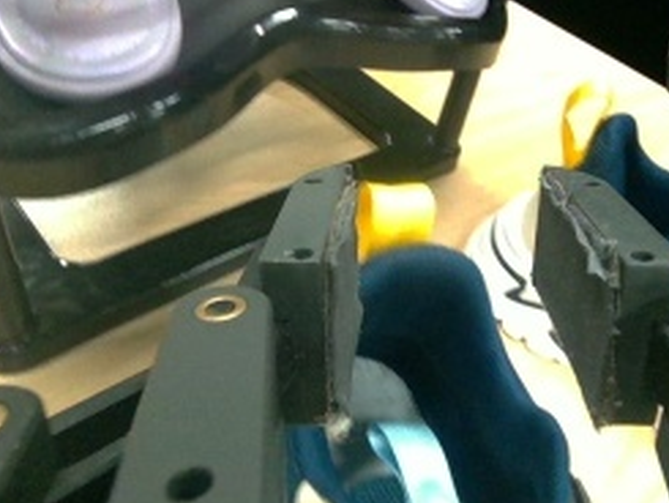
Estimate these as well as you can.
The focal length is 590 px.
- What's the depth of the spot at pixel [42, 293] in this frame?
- About 9.8 inches.
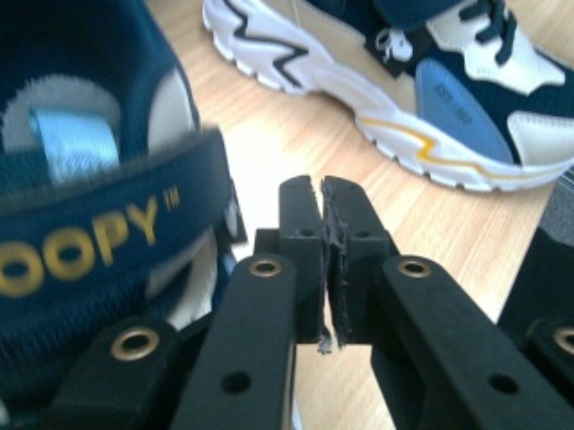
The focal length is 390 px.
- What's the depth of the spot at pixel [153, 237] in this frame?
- About 2.9 inches.
